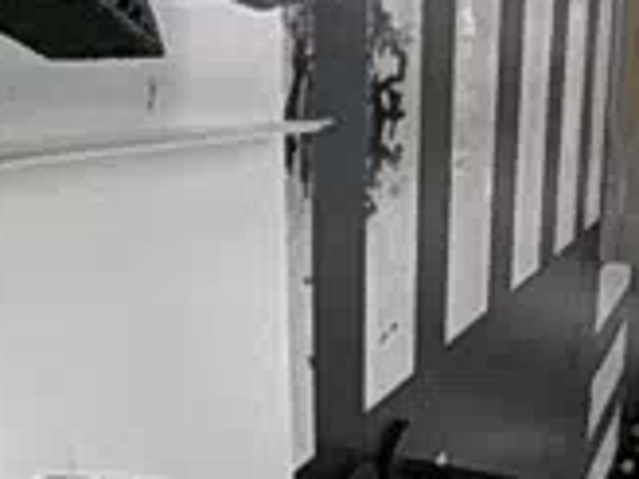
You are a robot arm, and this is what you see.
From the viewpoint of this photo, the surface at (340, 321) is 2.442m away.
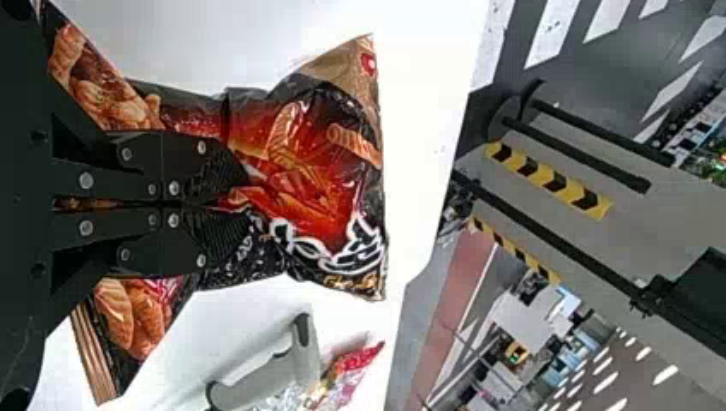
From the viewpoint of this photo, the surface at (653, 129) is 6.977m away.
